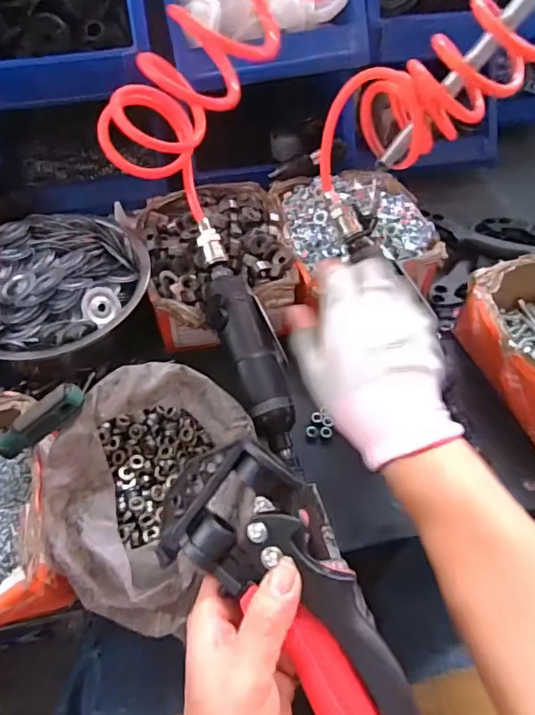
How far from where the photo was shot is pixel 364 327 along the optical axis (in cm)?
34.9

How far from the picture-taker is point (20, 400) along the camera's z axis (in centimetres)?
39.0

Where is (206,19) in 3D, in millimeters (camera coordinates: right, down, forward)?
(-58, -321, 455)

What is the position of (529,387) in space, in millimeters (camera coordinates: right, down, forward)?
(207, 22, 425)

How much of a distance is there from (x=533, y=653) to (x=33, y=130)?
0.756 metres

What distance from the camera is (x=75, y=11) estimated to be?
465 millimetres

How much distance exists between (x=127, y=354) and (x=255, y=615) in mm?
298

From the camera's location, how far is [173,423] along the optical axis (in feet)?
1.349

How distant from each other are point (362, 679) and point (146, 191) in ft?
1.651

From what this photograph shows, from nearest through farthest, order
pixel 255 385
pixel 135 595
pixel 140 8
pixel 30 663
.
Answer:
pixel 135 595, pixel 255 385, pixel 140 8, pixel 30 663

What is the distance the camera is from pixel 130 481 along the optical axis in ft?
1.272

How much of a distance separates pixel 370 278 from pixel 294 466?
0.500 ft

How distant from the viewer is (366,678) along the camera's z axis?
0.275 metres

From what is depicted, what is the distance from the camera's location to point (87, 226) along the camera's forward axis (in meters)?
0.493

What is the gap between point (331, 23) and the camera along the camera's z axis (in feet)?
1.676

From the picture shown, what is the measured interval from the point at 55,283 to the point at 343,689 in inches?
13.97

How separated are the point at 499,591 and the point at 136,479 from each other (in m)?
0.246

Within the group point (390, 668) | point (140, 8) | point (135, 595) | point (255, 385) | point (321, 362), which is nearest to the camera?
point (390, 668)

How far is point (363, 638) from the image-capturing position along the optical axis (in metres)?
0.279

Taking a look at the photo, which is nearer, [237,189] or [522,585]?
[522,585]

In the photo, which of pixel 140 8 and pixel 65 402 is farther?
pixel 140 8

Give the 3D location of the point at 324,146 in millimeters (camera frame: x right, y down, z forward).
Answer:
(52, -196, 461)
